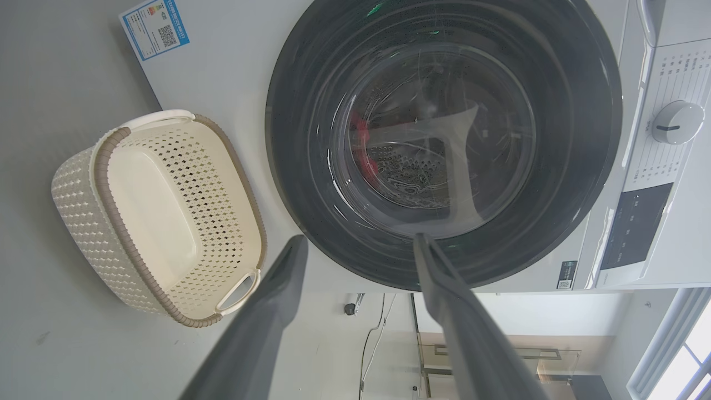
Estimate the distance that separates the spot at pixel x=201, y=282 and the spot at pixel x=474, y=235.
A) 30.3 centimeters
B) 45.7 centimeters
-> B) 45.7 centimeters
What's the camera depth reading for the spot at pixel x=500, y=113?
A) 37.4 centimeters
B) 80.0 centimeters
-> A) 37.4 centimeters
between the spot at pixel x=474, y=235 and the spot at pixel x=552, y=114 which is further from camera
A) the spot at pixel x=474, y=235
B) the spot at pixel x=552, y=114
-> A) the spot at pixel x=474, y=235
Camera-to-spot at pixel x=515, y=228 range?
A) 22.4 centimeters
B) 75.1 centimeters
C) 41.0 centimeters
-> C) 41.0 centimeters
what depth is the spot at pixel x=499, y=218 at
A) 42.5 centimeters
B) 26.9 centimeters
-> A) 42.5 centimeters
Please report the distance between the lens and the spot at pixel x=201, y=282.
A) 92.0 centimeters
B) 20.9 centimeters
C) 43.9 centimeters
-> C) 43.9 centimeters
